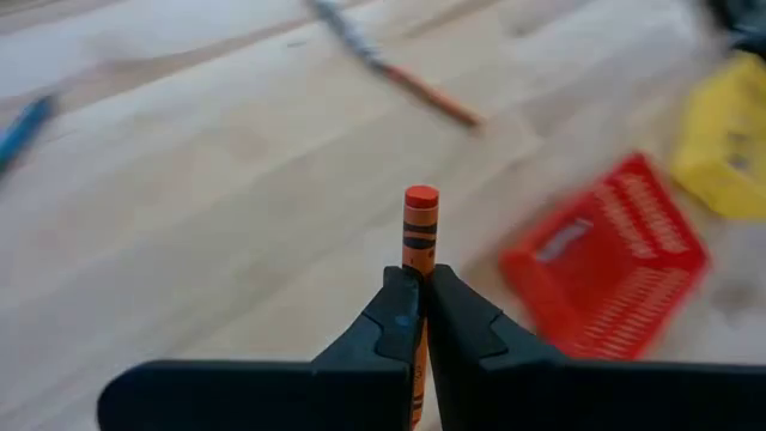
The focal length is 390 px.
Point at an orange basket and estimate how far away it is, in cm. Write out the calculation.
Position in the image: (605, 267)
Edges: (537, 326), (684, 220)
Size in the image = sqrt((684 - 537)^2 + (326 - 220)^2) = 181 px
Real size ≈ 15.2 cm
Distance from the camera = focal length * real size / size in the image = 390 * 15.2 / 181 = 32.8 cm
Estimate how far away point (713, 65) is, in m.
0.480
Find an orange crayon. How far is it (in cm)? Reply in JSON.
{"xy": [421, 196], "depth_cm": 9.6}
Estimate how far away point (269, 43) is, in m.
0.286
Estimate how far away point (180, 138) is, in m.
0.251
